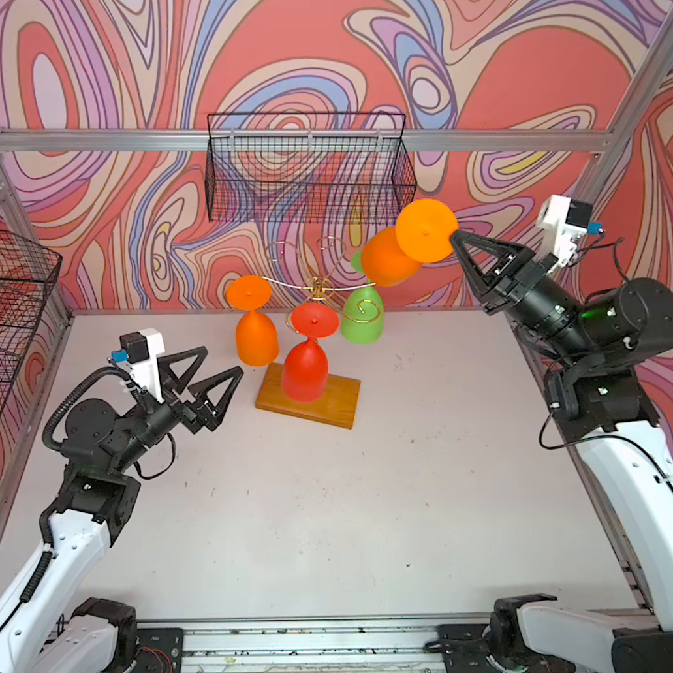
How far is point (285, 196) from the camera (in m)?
1.051
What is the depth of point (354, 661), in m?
0.741
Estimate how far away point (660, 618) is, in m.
0.422
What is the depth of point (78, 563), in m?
0.507
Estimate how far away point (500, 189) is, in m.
1.041
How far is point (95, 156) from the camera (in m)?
0.971
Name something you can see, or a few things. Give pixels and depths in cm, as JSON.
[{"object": "gold wire glass rack", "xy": [330, 250], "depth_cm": 116.0}, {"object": "red wine glass", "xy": [305, 363], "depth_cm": 79.9}, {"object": "wooden rack base", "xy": [339, 404], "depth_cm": 104.3}]
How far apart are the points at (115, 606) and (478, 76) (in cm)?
107.0
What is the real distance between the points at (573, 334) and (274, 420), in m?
0.627
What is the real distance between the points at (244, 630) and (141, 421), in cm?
41.4
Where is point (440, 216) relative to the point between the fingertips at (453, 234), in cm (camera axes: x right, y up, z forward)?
-1.7, 2.0, -0.2
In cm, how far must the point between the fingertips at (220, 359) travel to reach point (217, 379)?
6.7
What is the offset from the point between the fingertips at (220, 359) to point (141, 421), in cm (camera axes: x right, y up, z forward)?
-9.5, -7.8, -6.6
